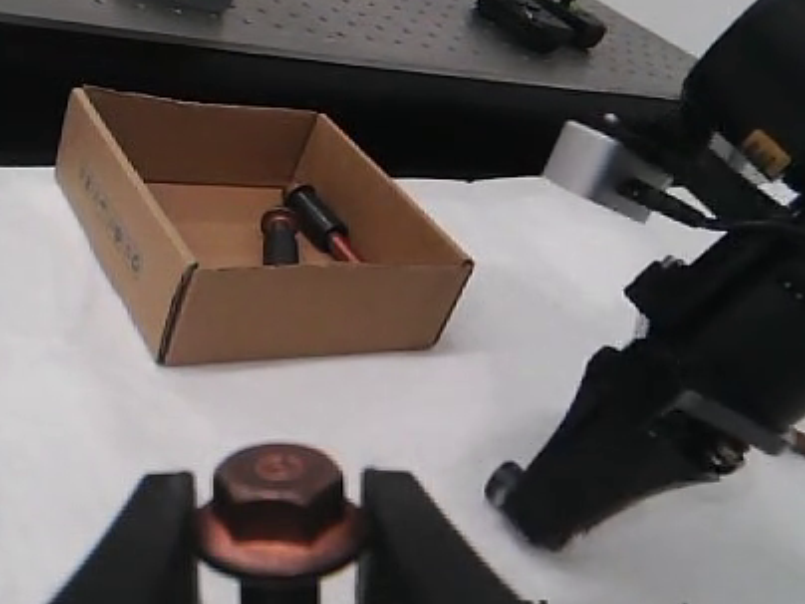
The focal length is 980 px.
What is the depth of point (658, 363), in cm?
33.1
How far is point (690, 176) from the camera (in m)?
0.340
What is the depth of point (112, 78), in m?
0.559
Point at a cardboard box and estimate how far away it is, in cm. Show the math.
Pixel: (114, 220)
Endpoints: (79, 221), (473, 265)
Apparent size = √((473 - 79)² + (265 - 221)²) = 396 px
Actual size ≈ 18.4 cm
Depth = focal length · actual size / apparent size = 980 · 18.4 / 396 = 45.5 cm
